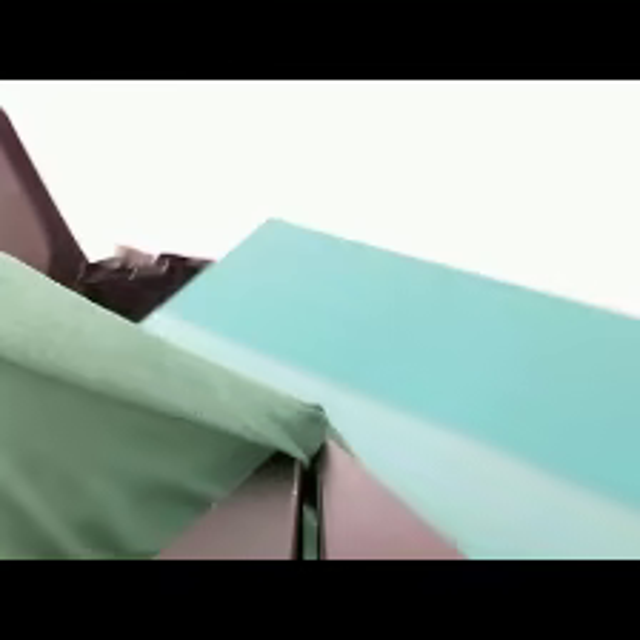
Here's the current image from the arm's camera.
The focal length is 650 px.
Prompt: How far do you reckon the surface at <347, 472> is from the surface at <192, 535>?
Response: Around 43 mm

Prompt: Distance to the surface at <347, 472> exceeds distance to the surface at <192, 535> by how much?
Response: Around 31 mm

